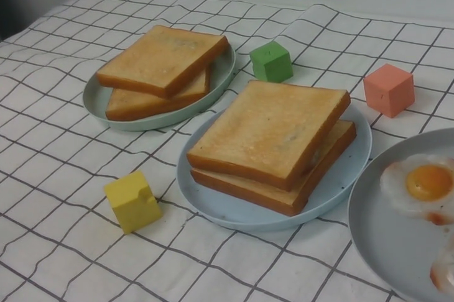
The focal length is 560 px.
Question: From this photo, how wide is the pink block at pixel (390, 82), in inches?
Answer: 2.2 inches.

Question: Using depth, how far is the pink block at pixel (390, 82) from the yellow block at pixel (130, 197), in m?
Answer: 0.267 meters.

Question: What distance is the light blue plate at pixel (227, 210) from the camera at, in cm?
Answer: 50.7 centimeters.

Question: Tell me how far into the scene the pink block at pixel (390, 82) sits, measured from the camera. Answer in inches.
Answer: 21.9 inches.

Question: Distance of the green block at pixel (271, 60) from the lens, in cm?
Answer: 63.6 centimeters.

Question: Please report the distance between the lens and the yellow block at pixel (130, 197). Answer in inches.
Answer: 19.6 inches.

